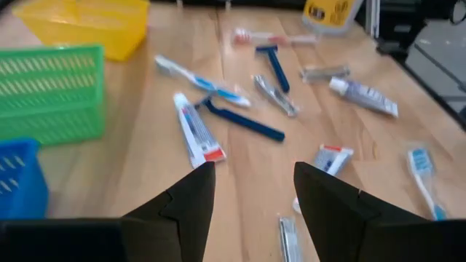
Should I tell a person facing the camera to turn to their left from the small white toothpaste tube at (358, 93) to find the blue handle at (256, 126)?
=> no
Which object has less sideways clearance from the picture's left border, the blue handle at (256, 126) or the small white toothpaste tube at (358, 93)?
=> the blue handle
